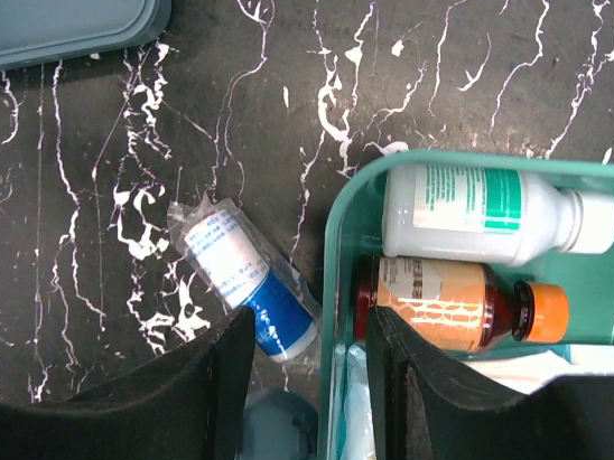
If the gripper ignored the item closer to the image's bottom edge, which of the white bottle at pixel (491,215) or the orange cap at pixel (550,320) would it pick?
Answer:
The white bottle
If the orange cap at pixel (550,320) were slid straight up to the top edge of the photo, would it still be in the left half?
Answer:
No
